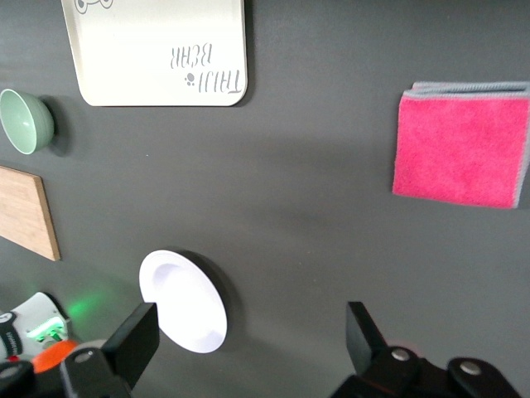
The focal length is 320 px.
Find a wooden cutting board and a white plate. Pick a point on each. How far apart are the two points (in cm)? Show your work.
Wooden cutting board: at (26, 224), depth: about 89.4 cm
White plate: at (192, 314), depth: about 64.0 cm
Offset in the image plane: about 55.2 cm
Depth offset = 89.4 - 64.0 = 25.4 cm
Total distance = sqrt(offset in the image plane^2 + depth offset^2) = sqrt(55.2^2 + 25.4^2) = 60.8 cm
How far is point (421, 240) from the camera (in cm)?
38.9
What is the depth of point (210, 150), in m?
0.509
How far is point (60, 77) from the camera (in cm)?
64.5
